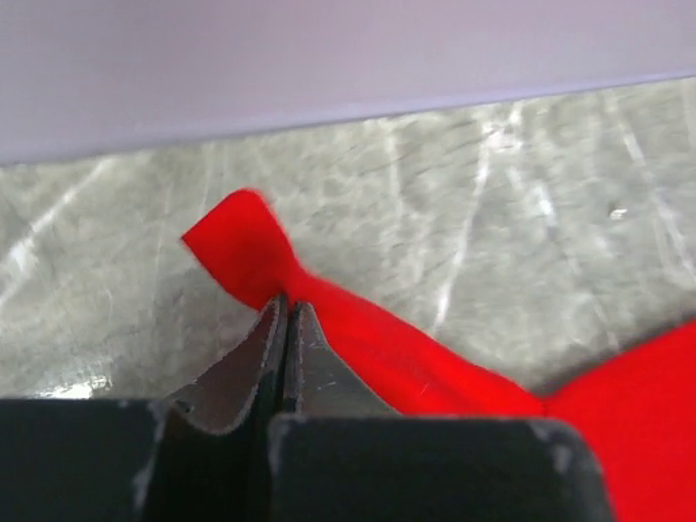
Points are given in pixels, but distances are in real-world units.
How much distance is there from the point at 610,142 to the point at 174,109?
30.6cm

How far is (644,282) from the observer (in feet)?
1.239

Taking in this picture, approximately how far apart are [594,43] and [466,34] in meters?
0.115

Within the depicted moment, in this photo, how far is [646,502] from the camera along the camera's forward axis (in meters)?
0.342

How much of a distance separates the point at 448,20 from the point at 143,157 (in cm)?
22.4

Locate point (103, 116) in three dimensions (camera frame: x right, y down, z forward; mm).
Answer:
(-124, -73, 258)

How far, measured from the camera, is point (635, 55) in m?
0.418

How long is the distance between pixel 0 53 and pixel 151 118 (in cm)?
7.7

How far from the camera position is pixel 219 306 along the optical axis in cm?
26.4

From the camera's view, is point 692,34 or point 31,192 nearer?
point 31,192

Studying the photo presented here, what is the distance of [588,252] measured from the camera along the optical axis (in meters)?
0.363

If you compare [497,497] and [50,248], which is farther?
[50,248]

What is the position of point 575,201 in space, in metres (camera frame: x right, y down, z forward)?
(0.154, -0.041, 0.368)

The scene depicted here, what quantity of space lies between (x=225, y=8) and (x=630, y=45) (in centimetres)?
31.6

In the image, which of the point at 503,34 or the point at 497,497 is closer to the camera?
the point at 497,497

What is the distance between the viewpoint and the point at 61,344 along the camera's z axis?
233 millimetres

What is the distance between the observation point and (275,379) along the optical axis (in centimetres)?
9.2

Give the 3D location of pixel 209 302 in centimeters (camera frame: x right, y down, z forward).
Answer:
(-7.0, 2.1, 26.3)

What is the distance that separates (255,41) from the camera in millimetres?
299

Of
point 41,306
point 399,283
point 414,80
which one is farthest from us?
point 414,80

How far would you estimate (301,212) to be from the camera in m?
0.290

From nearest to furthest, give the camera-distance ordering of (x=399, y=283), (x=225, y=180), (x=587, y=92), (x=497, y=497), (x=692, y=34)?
1. (x=497, y=497)
2. (x=225, y=180)
3. (x=399, y=283)
4. (x=587, y=92)
5. (x=692, y=34)

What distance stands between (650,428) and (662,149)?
0.208 metres
